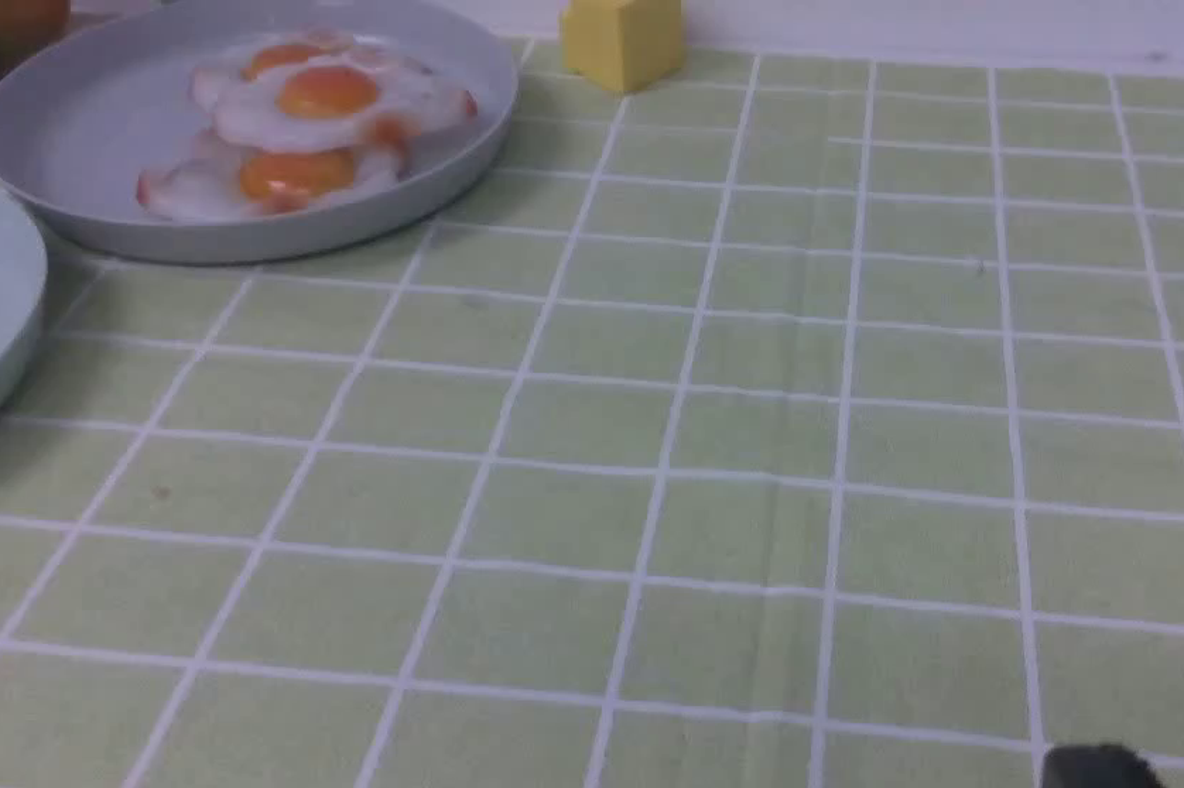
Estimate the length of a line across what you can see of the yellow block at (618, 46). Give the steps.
Actual size ≈ 4.9 cm
Edges: (561, 46), (684, 46)
Size in pixels = 684 − 561 = 123 px
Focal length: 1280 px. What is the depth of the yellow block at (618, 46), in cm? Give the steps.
Depth = focal length × actual size / size in pixels = 1280 × 4.9 / 123 = 51.0 cm
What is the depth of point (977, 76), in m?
0.518
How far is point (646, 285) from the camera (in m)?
0.409
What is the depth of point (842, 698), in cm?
28.9
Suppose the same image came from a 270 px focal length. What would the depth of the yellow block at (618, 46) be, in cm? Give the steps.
Depth = focal length × actual size / size in pixels = 270 × 4.9 / 123 = 10.8 cm
